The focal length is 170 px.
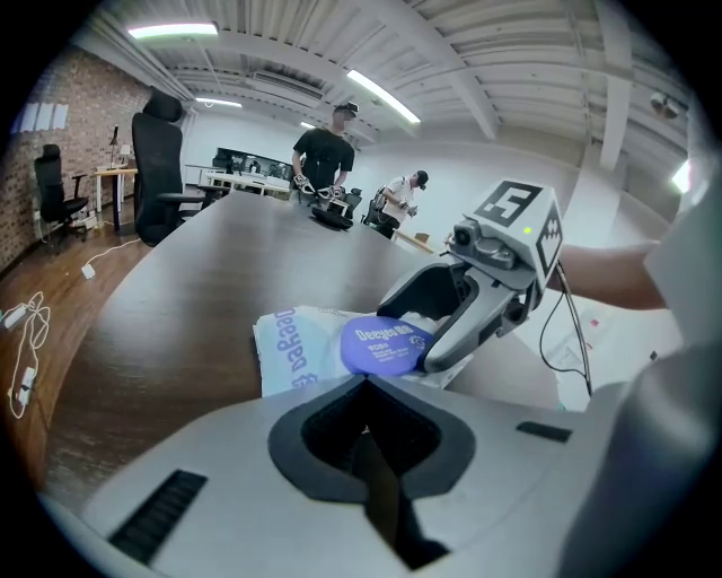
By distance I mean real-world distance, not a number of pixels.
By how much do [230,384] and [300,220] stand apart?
1.782 feet

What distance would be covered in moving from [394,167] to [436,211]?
165.6cm

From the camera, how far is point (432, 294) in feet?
0.619

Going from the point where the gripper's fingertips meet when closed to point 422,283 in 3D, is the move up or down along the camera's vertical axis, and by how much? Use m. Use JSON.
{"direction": "up", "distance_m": 0.060}

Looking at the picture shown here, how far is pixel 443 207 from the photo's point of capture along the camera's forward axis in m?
2.539

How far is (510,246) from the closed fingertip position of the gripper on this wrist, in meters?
0.142

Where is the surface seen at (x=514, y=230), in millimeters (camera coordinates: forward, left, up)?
(104, -119, 47)

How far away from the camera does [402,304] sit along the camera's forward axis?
18.3cm

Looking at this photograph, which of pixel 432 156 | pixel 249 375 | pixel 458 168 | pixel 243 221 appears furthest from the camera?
pixel 432 156

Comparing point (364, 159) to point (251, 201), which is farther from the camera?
point (364, 159)

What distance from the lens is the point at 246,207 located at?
43.9cm

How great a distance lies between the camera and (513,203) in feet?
0.364

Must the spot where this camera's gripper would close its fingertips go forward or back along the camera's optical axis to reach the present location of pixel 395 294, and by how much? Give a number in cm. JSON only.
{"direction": "forward", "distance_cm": 6.9}

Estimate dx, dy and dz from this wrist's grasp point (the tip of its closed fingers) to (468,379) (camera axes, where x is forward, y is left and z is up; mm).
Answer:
(82, -133, -67)

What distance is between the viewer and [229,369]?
9.5 cm

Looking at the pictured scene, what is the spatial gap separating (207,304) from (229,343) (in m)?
0.054

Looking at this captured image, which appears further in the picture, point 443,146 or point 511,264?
point 443,146

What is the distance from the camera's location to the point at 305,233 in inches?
16.78

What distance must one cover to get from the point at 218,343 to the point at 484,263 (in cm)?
22.7

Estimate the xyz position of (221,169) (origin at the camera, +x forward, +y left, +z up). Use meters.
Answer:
(3.241, 3.853, 3.277)

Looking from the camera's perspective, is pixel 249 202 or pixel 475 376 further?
pixel 249 202

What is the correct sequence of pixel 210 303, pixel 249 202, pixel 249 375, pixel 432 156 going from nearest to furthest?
pixel 249 375 < pixel 210 303 < pixel 249 202 < pixel 432 156

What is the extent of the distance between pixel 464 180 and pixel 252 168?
4.507 metres

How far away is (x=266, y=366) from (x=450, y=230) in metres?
2.976

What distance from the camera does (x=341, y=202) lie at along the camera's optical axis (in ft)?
11.577

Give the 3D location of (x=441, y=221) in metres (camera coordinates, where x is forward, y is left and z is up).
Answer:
(2.603, -1.307, 1.151)

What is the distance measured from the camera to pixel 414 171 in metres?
2.929
